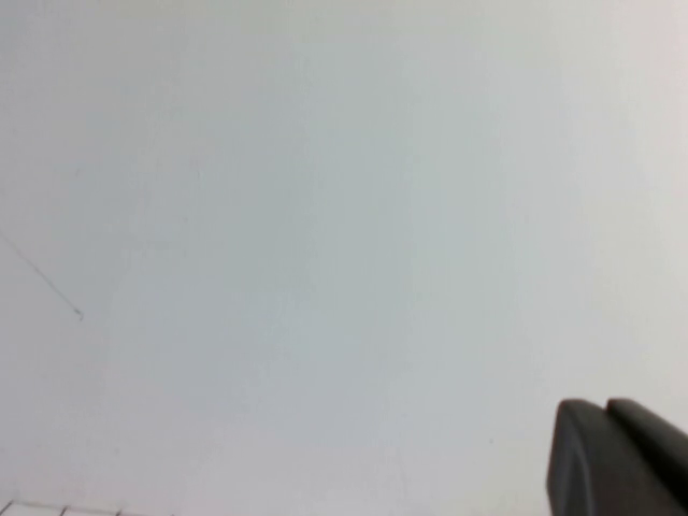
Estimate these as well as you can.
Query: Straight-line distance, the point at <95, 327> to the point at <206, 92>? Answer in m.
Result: 0.216m
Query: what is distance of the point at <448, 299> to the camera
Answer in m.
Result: 0.558m
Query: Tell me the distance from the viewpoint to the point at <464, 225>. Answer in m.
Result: 0.541m
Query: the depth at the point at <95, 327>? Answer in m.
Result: 0.549m
